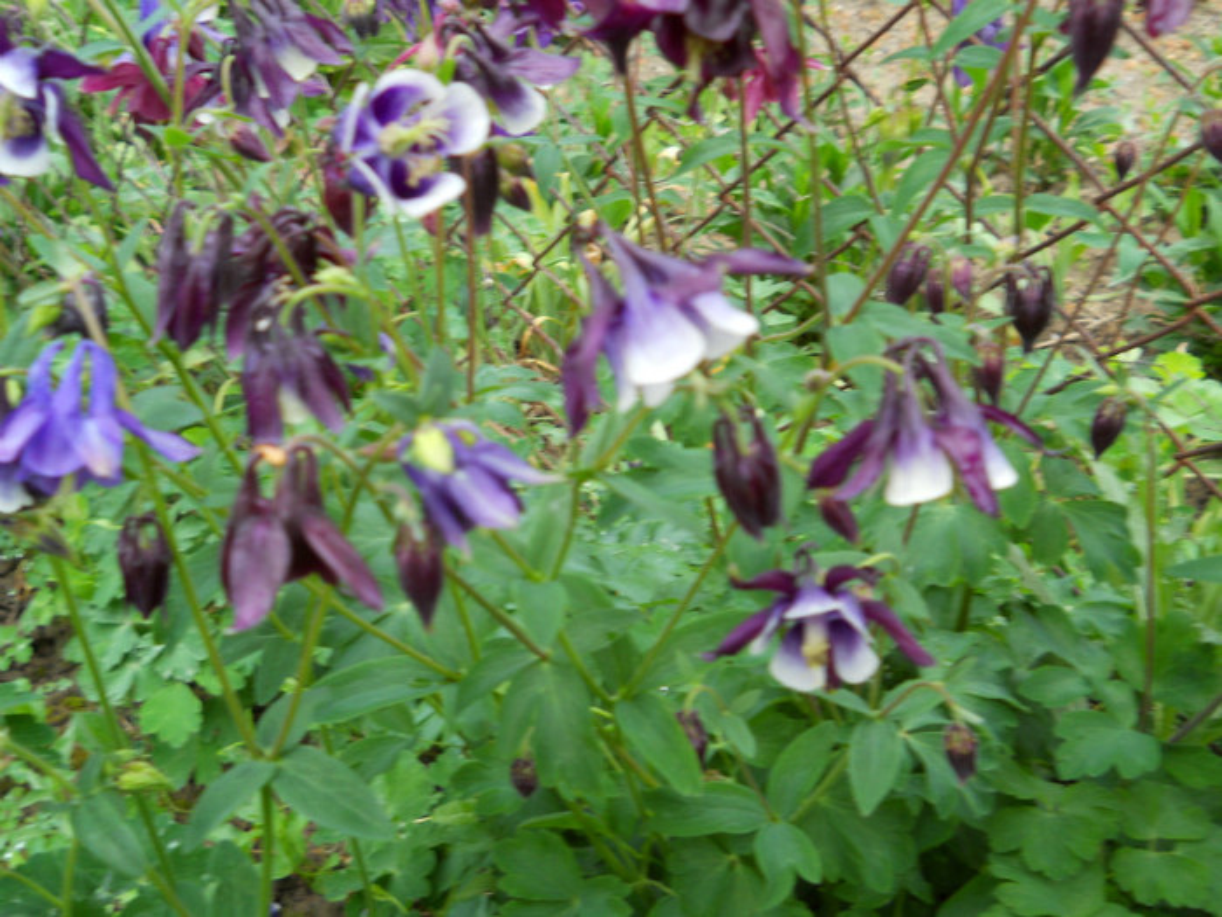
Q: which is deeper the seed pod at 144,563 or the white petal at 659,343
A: The seed pod
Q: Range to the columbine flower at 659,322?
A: 16.3 in
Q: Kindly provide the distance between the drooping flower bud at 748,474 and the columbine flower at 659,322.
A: 1.8 in
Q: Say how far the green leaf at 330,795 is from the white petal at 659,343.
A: 6.7 in
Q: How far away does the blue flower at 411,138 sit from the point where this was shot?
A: 17.3 in
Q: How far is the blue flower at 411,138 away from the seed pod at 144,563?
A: 5.4 in
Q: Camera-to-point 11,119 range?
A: 19.1 in
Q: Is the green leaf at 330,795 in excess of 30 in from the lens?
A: No
